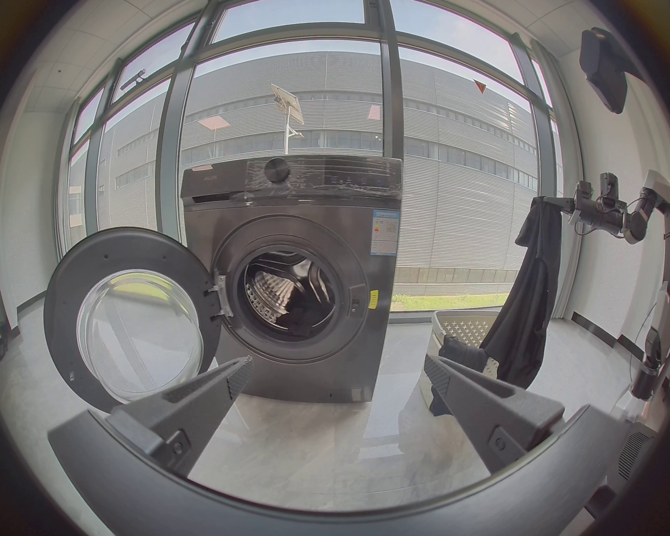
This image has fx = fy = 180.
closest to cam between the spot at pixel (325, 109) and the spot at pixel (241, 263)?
spot at pixel (241, 263)
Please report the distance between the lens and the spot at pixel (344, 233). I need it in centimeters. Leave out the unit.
43.0
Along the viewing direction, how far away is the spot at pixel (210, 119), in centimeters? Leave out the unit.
85.0
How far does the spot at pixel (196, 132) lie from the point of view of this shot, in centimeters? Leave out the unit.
87.2
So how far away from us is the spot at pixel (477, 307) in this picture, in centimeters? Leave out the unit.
123.4
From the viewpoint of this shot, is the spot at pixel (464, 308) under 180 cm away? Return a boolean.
true
